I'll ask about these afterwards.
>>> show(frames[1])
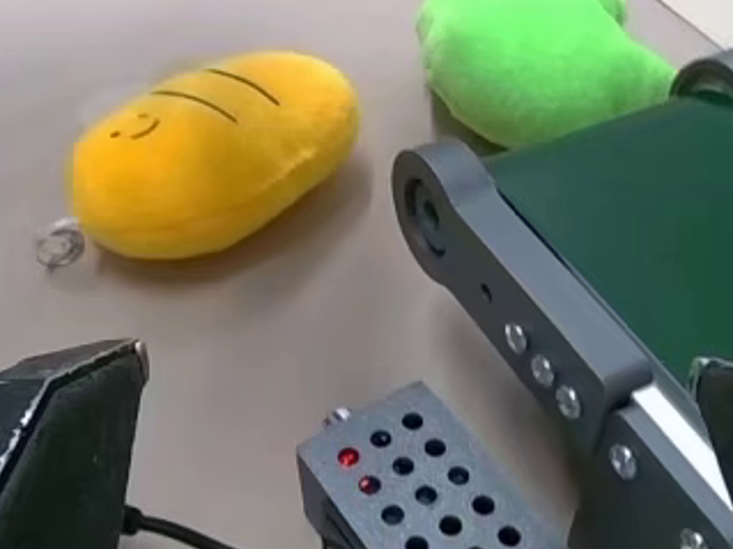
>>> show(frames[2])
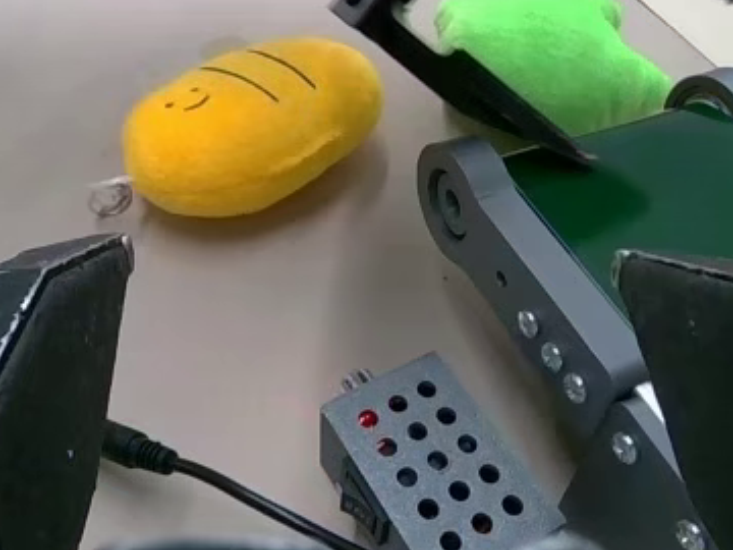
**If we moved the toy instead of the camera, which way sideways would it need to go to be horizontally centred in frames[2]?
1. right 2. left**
1

